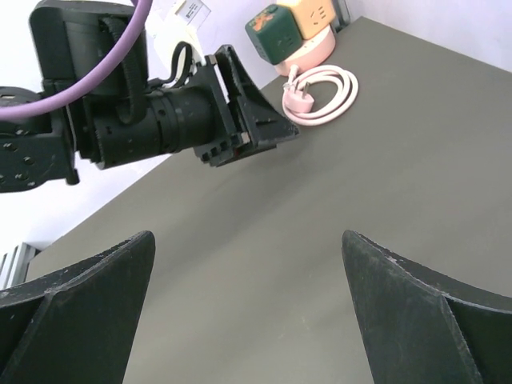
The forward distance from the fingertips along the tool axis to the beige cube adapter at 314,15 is 38 centimetres.
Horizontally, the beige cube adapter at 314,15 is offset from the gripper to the right.
